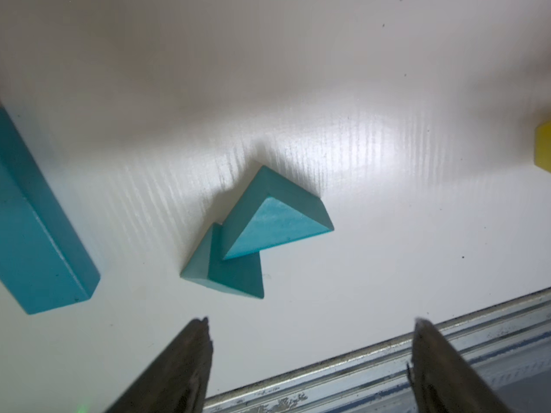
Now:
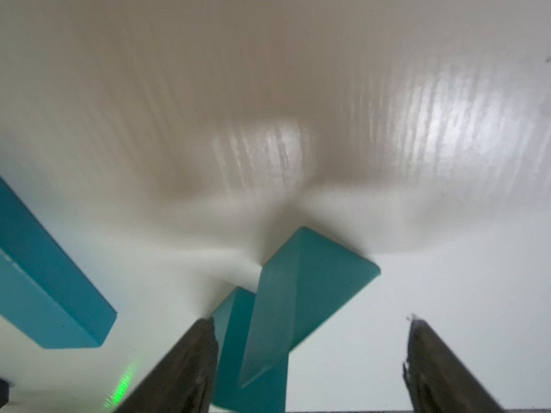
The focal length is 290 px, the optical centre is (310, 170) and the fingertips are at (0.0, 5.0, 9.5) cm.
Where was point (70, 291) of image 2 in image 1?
[65, 241]
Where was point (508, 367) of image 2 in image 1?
[427, 270]
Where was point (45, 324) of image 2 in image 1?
[39, 275]
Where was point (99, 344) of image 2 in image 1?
[88, 297]
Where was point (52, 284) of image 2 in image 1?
[53, 229]
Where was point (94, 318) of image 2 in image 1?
[84, 271]
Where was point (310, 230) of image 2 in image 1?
[270, 170]
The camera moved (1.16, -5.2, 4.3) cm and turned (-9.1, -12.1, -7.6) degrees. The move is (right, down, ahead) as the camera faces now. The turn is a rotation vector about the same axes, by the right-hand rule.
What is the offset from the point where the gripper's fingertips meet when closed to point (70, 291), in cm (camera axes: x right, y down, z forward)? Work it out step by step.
Match in image 1: (65, 241)
Lens distortion: small
With the camera's turn undone = (65, 241) rotated by (9.1, 12.1, 7.6) degrees = (155, 163)
Disparity in y = 163 − 291 = -128 px
Pixels from centre = 163 − 170 = -7 px
Depth = (focal length × move down − pixels from centre × move ahead) ÷ disparity = (290 × (-5.2) − (-7) × 4.3) ÷ (-128) = (-1508 − (-30.1)) ÷ (-128) = -1477.9 ÷ (-128) = 11.5 cm
Right of the camera ≈ -9.5 cm
Down from the camera ≈ 4.6 cm
Offset = (right, down, depth) − fingertips = (-9.5, 4.6, 11.5) − (0.0, 5.0, 9.5) = (-9.5, -0.4, 2.0) cm
If I closed now, would that point be between the fingertips? no
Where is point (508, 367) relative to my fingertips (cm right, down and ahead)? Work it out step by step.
Match in image 1: (427, 270)
Lens distortion: small
With the camera's turn undone = (427, 270) rotated by (9.1, 12.1, 7.6) degrees = (485, 248)
Disparity in y = 248 − 367 = -119 px
Pixels from centre = 248 − 170 = 78 px
Depth = (focal length × move down − pixels from centre × move ahead) ÷ disparity = (290 × (-5.2) − 78 × 4.3) ÷ (-119) = (-1508 − 335.4) ÷ (-119) = -1843.4 ÷ (-119) = 15.5 cm
Right of the camera ≈ 10.6 cm
Down from the camera ≈ 9.9 cm
Offset = (right, down, depth) − fingertips = (10.6, 9.9, 15.5) − (0.0, 5.0, 9.5) = (10.6, 4.9, 6.0) cm
If I closed now, would that point be between the fingertips? no
